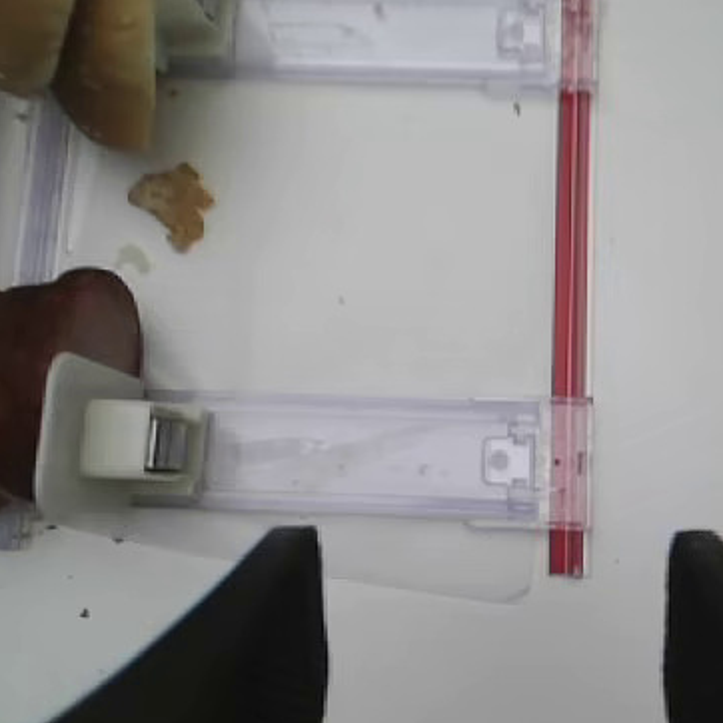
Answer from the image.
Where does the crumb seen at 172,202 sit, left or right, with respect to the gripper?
Left
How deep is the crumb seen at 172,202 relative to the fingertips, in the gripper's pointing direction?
197 millimeters
